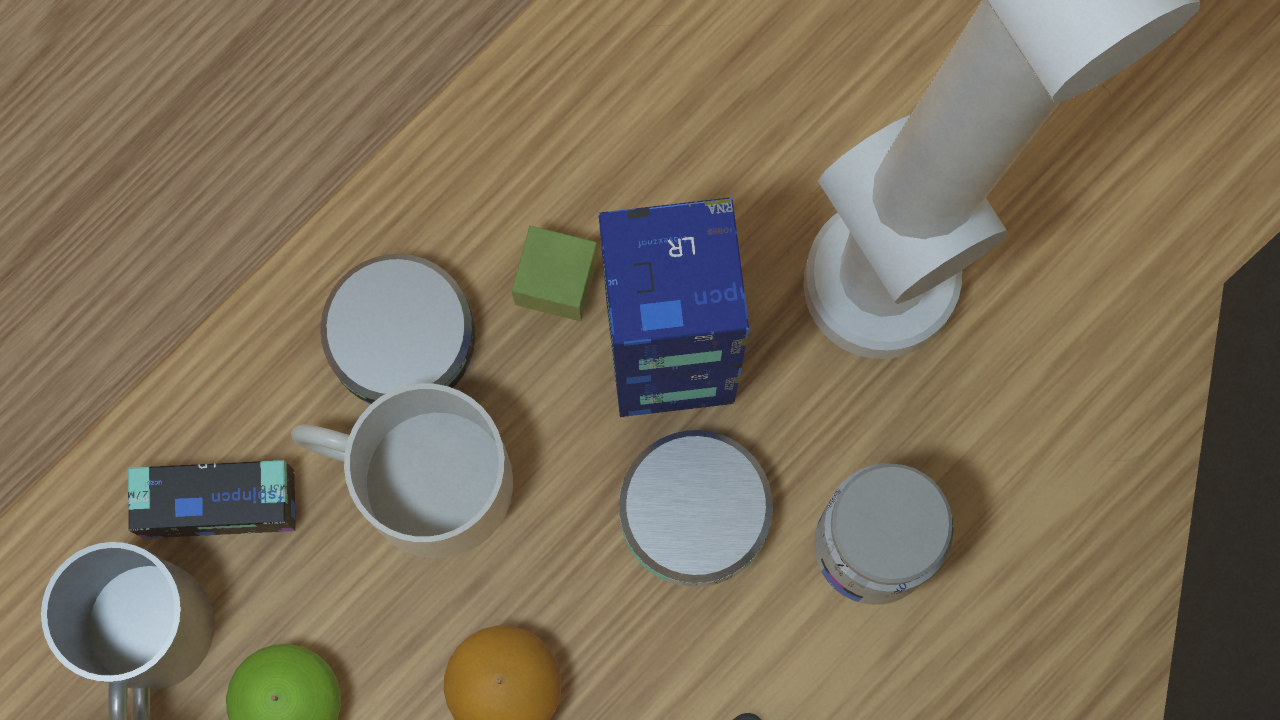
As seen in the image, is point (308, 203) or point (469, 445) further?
point (308, 203)

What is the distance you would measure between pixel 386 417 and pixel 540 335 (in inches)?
4.26

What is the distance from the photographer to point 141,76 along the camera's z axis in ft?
7.352

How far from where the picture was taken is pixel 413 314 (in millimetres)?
1398

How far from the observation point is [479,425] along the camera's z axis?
1.415 metres

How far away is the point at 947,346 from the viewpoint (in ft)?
4.689

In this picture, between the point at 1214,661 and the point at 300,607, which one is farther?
the point at 300,607

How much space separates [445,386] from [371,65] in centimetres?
95.3

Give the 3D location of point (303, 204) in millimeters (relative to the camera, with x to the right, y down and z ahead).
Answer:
(-299, -138, 2219)

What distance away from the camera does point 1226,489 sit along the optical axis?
1.329 meters

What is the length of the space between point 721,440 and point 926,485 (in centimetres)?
13.5

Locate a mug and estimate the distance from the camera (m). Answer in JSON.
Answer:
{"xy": [423, 468], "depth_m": 1.414}

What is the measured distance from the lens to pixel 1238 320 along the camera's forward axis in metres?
1.374

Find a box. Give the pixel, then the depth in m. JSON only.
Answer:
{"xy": [211, 499], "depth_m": 1.374}

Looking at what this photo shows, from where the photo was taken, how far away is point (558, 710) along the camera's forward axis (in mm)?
1394

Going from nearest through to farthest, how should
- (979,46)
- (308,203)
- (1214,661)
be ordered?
(979,46)
(1214,661)
(308,203)

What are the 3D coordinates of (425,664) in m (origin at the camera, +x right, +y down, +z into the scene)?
(-0.120, 0.170, 1.399)

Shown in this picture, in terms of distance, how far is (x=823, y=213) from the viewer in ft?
4.736

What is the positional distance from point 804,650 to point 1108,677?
6.70 inches
